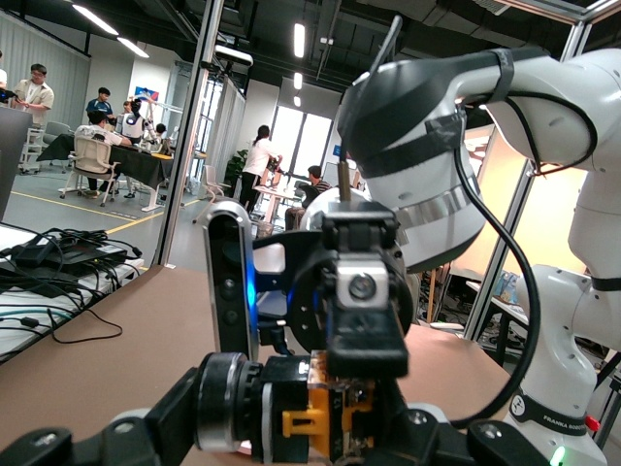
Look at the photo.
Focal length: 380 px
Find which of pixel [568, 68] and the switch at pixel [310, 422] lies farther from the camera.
Pixel [568, 68]
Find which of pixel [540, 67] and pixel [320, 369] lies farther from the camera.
Pixel [540, 67]
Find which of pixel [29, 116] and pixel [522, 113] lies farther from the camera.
Pixel [29, 116]
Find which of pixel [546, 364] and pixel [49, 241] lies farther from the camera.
Pixel [49, 241]
